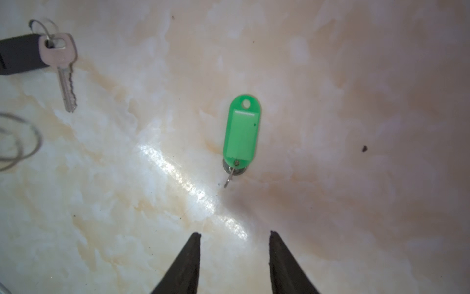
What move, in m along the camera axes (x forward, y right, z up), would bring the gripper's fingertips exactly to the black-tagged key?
(0.030, -0.126, 0.108)
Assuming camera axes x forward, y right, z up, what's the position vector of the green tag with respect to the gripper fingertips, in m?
(0.022, 0.007, 0.062)
